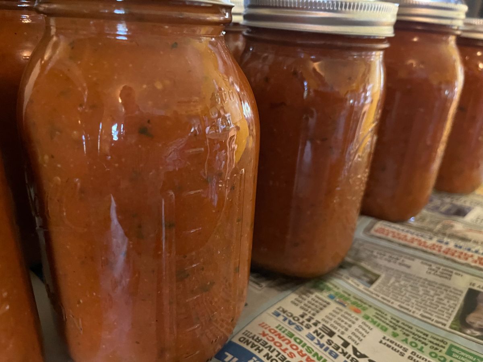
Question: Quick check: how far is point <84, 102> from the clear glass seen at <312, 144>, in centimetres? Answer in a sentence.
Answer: The estimated distance from the clear glass seen at <312, 144> to point <84, 102> is 15.4cm.

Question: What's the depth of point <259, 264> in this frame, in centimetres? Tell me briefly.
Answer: The distance from the camera to point <259, 264> is 42.5cm.

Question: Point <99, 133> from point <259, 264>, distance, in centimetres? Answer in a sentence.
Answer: In the real scene, point <99, 133> and point <259, 264> are separated by 18.8cm, point to point.

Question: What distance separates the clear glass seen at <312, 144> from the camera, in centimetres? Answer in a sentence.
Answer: By my estimate, the clear glass seen at <312, 144> is 37.3cm from the camera.

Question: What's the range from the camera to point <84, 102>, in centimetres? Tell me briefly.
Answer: Point <84, 102> lies at roughly 27.4cm from the camera.

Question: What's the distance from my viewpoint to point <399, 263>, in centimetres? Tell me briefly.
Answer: Point <399, 263> has a depth from the camera of 45.1cm.

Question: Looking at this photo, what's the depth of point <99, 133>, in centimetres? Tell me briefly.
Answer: Point <99, 133> sits 27.5cm from the camera.

